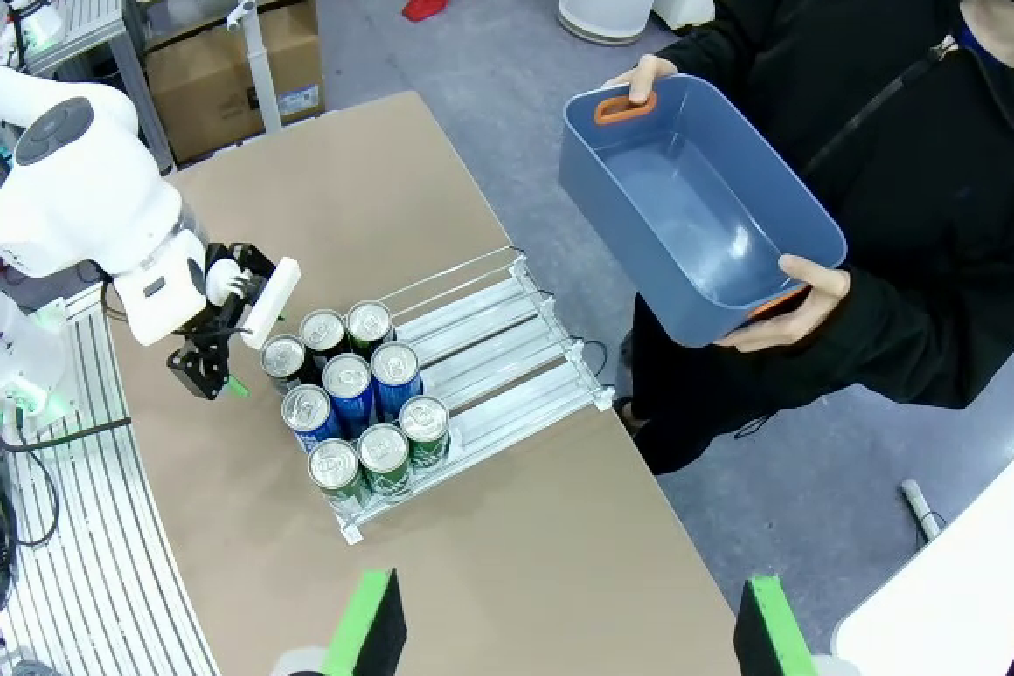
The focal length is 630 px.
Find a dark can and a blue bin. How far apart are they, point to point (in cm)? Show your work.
Dark can: pixel (397, 381), depth ≈ 64.4 cm
Blue bin: pixel (682, 187), depth ≈ 68.2 cm
Difference in the image plane ≈ 38.5 cm
Depth difference = 68.2 − 64.4 = 3.8 cm
Distance = √(difference in the image plane² + depth difference²) = √(38.5² + 3.8²) = 38.7 cm
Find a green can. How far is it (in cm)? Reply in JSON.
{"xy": [381, 446], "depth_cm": 61.5}
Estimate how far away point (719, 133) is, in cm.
63.9
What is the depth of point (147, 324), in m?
0.40
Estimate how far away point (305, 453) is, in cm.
73.8
